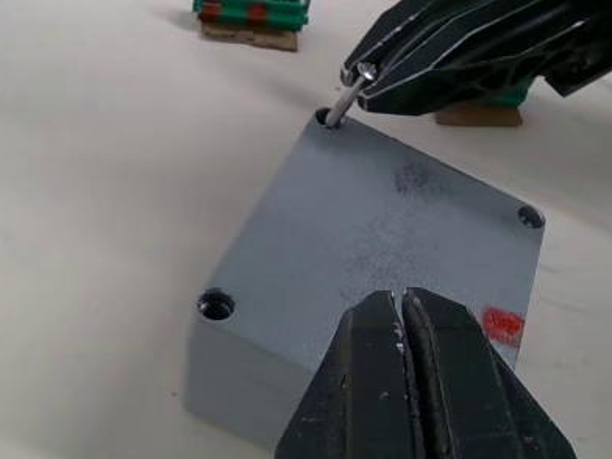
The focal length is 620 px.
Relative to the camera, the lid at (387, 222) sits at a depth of 15.6 cm.
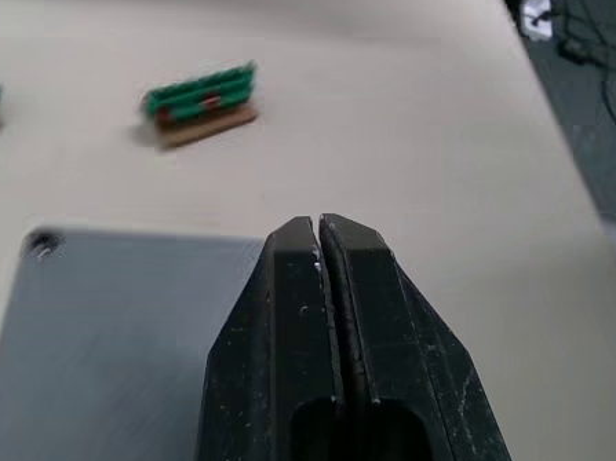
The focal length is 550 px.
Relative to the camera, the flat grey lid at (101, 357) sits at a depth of 11.5 cm.
